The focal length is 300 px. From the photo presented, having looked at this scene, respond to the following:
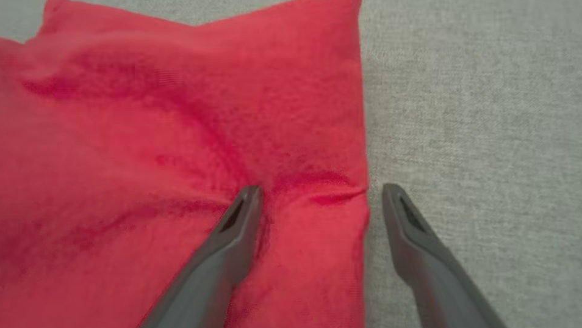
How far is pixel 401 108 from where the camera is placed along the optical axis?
0.12 m

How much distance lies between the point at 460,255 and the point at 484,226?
1.3 cm

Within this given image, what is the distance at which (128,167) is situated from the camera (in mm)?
113

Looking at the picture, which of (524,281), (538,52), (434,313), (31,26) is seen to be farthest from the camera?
(31,26)

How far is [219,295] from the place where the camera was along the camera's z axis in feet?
0.24

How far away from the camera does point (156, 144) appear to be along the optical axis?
121 millimetres

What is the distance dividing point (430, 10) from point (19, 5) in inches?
12.43

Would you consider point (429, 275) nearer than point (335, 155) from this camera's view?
Yes

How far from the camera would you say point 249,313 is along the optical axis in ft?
0.29

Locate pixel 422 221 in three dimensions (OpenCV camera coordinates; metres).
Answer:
(0.039, 0.017, 0.088)

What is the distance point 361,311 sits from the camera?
0.09 m

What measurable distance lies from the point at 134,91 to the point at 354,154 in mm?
91

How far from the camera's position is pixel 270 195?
4.33 inches

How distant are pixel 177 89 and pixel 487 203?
0.12 meters

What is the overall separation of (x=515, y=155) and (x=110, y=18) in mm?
198

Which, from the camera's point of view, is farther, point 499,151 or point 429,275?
point 499,151

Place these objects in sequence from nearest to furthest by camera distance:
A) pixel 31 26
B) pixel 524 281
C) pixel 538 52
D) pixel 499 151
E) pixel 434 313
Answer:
pixel 434 313 < pixel 524 281 < pixel 499 151 < pixel 538 52 < pixel 31 26

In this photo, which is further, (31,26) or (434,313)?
(31,26)

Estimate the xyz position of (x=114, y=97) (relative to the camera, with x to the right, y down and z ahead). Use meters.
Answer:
(-0.071, -0.027, 0.127)

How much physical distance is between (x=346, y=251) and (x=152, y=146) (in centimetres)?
8.3

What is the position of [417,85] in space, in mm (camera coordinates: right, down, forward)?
(55, -34, 129)

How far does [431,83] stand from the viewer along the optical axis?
0.421 feet

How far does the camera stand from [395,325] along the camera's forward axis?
0.286 ft
